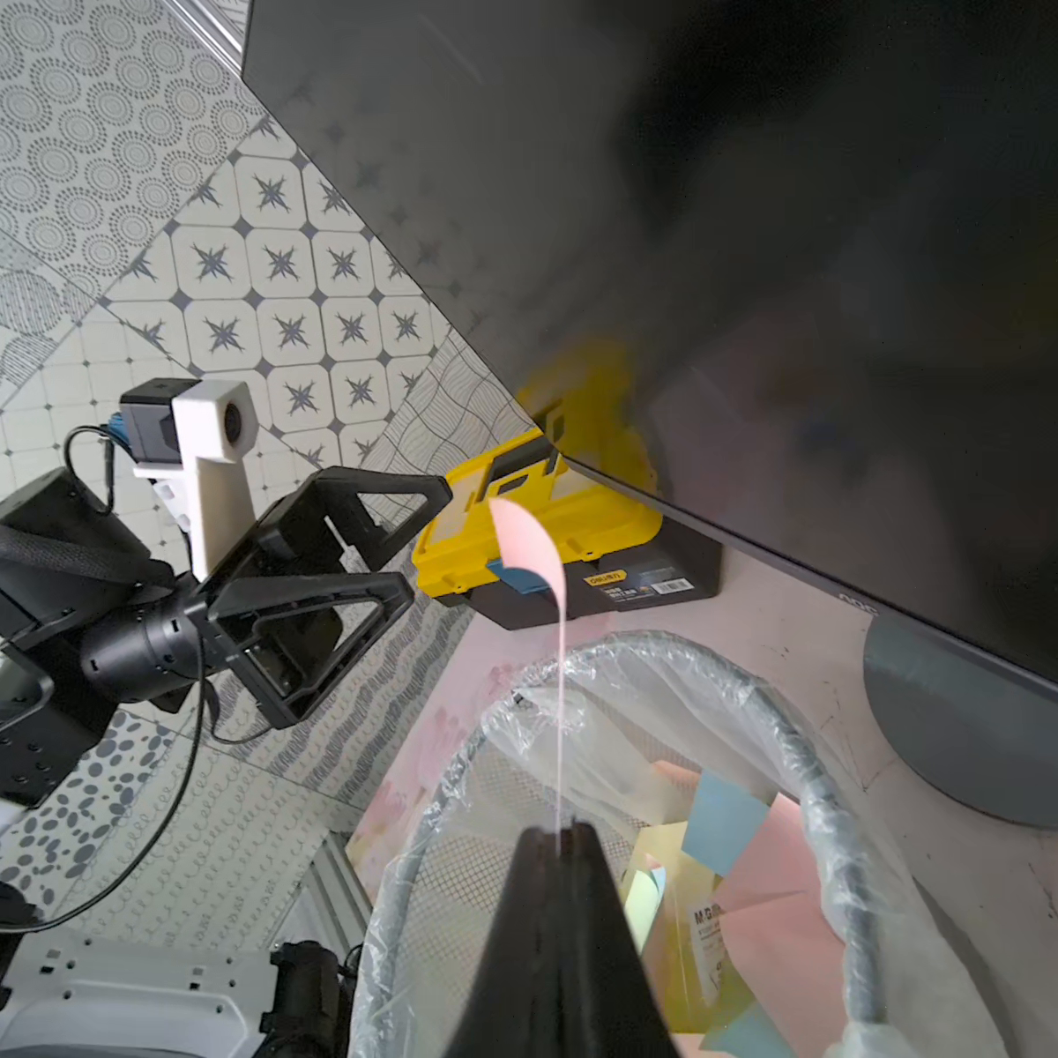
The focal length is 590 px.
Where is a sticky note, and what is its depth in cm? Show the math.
Location: (726, 817)
Endpoints: (695, 859), (739, 786)
Size in the image = sqrt((739 - 695)**2 + (859 - 786)**2) = 85 px
Actual size ~ 4.7 cm
Depth = focal length * actual size / size in the image = 590 * 4.7 / 85 = 32.6 cm
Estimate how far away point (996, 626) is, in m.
0.232
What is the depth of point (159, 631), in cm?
32.0
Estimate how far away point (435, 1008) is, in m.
0.283
